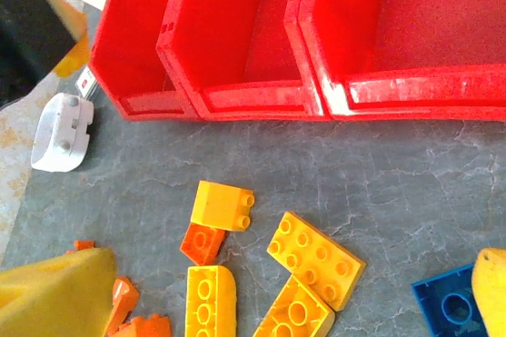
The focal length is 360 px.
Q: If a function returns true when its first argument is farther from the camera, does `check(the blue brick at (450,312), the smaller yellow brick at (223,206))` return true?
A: no
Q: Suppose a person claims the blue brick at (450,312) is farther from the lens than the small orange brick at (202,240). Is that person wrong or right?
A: wrong
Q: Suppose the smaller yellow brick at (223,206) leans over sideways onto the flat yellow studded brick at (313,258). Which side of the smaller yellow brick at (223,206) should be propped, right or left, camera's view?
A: right
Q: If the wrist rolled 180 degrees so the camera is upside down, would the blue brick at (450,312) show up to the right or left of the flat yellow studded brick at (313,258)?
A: left
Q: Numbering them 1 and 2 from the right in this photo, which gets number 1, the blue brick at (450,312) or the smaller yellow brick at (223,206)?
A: the blue brick
